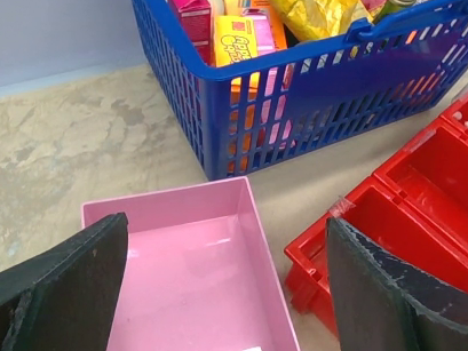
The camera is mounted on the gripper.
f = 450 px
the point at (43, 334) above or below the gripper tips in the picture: Below.
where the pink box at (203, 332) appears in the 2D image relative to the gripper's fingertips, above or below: Below.
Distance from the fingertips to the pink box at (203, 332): 282 mm.
